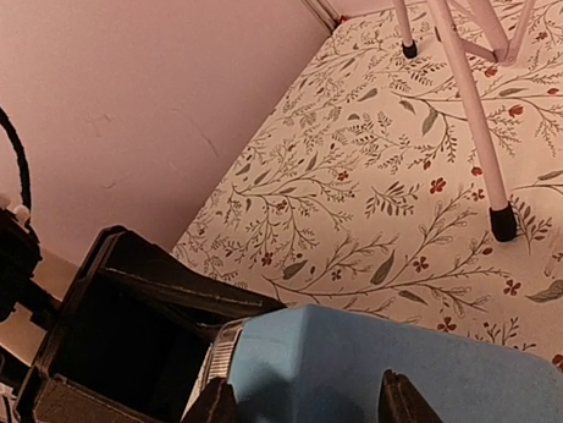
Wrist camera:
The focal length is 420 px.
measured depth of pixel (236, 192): 60 centimetres.
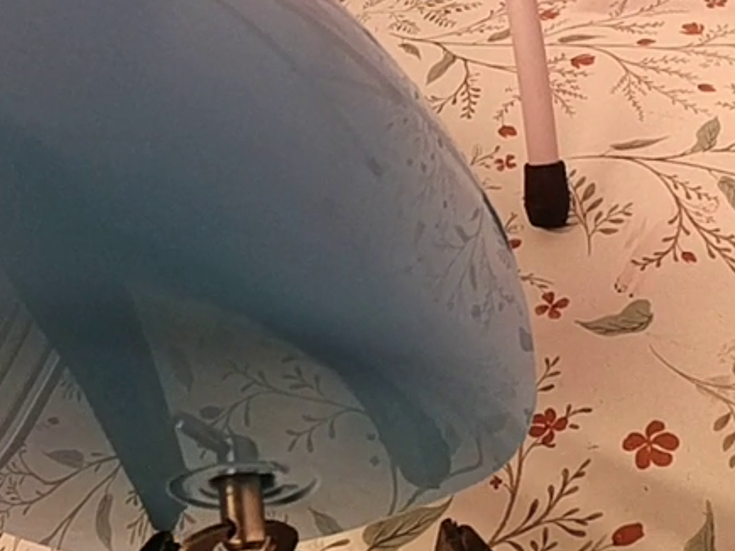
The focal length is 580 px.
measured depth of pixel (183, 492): 8 centimetres.
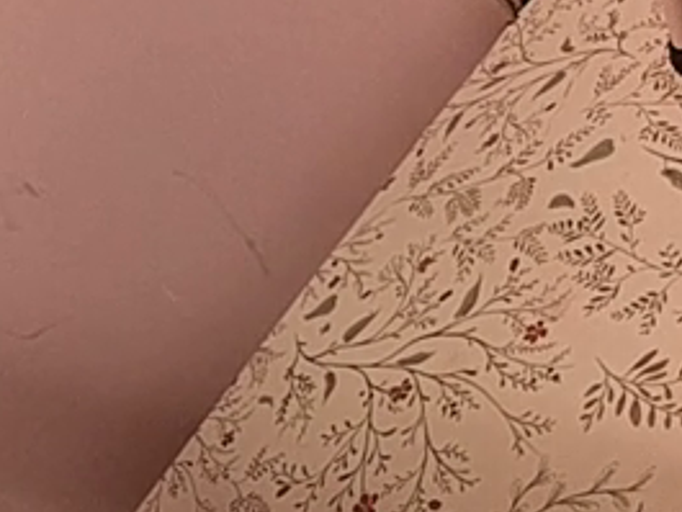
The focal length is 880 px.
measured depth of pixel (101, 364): 67 centimetres.
